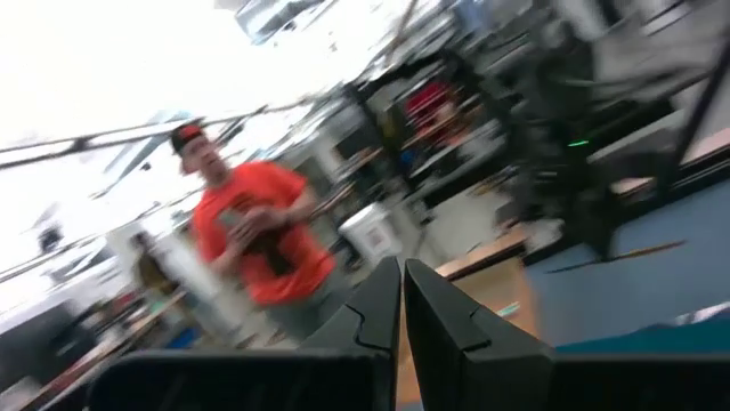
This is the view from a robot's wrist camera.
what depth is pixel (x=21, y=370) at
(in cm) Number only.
221.4
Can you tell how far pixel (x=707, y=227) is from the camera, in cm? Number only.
49.0
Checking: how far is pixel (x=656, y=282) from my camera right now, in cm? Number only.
46.1
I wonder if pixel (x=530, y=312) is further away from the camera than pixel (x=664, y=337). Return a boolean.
True
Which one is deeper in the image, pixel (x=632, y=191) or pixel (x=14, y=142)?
pixel (x=14, y=142)
